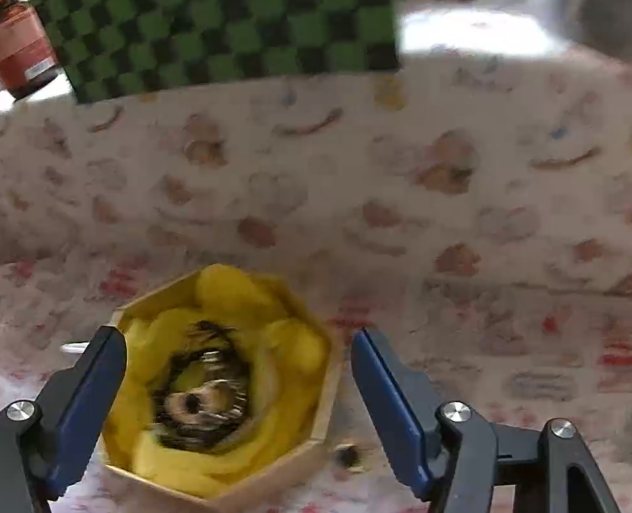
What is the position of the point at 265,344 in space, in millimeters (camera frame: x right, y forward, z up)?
(-24, 187, -43)

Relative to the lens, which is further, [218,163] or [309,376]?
[218,163]

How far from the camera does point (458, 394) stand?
7.32 inches

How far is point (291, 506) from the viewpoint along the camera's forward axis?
157mm

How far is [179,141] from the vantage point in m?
0.215

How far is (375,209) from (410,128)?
55mm

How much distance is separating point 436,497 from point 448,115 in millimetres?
153

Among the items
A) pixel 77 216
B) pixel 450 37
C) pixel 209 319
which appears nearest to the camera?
pixel 450 37

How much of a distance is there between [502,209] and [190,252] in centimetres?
22.0

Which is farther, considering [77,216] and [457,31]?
[77,216]

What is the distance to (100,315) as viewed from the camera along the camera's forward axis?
25.4 centimetres

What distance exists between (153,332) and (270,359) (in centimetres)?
6.9

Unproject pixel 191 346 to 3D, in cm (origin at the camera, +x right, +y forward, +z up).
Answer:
(-6.7, 20.4, -5.0)

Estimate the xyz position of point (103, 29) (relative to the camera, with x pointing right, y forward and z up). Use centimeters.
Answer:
(-9.4, 14.0, 10.6)

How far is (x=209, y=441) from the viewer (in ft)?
0.540

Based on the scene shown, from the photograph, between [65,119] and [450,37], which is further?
[65,119]

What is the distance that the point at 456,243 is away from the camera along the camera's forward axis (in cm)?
21.9

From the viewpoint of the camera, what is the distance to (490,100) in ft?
0.504

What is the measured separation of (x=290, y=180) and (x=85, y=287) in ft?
0.628

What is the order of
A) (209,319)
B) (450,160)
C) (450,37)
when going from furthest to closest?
(209,319), (450,160), (450,37)

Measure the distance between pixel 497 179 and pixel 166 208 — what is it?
21.4 centimetres

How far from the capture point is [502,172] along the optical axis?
17.7 cm

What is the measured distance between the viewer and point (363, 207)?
0.218 metres
